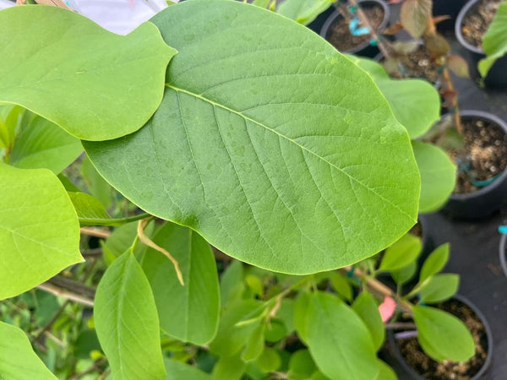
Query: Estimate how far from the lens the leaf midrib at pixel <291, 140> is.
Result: The camera is 32.9 cm from the leaf midrib at pixel <291, 140>.
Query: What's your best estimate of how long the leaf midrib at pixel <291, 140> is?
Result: I make the leaf midrib at pixel <291, 140> about 13.4 cm.
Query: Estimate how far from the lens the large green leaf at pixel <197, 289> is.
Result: Looks like 42.8 cm.
